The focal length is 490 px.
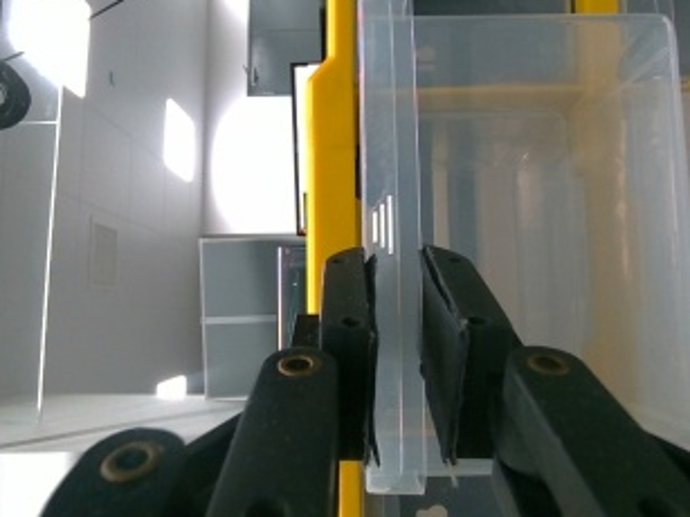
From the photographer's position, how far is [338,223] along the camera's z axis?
0.168 metres

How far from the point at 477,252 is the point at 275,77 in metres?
4.142

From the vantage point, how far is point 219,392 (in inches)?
82.13

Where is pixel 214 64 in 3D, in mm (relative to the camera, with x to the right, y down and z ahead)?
(-1080, -1610, 4029)

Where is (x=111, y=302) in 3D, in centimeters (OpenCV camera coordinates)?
(-134.6, 25.2, 279.2)

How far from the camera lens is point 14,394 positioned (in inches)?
79.29

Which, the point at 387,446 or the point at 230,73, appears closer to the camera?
the point at 387,446

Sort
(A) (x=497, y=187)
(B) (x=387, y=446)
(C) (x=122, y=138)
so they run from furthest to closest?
1. (C) (x=122, y=138)
2. (A) (x=497, y=187)
3. (B) (x=387, y=446)

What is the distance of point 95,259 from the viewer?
270.1cm

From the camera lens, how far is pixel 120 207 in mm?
2955

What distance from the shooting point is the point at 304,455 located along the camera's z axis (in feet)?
0.183

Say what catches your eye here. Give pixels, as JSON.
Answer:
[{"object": "clear drawer", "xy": [542, 216]}]

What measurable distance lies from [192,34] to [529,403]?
14.742 ft

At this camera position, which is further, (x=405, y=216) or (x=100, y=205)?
(x=100, y=205)

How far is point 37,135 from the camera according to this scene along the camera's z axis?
2.163 metres

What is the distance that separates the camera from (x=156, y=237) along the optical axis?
10.705 feet

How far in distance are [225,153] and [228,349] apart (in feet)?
7.551

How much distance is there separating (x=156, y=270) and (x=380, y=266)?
337.6 centimetres
